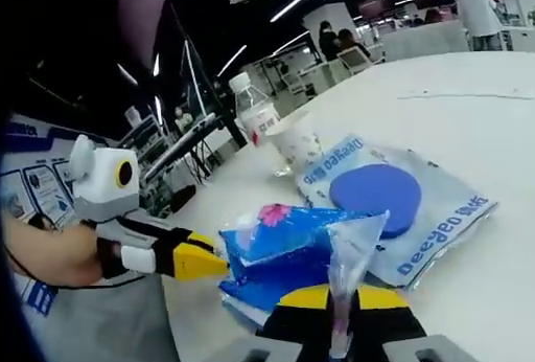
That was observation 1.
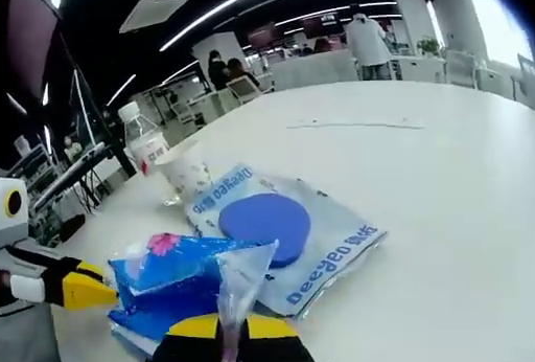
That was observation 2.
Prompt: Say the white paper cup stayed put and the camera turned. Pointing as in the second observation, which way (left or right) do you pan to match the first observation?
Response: left

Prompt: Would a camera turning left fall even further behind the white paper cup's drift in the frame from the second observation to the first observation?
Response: yes

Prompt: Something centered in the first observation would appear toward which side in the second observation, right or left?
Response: left

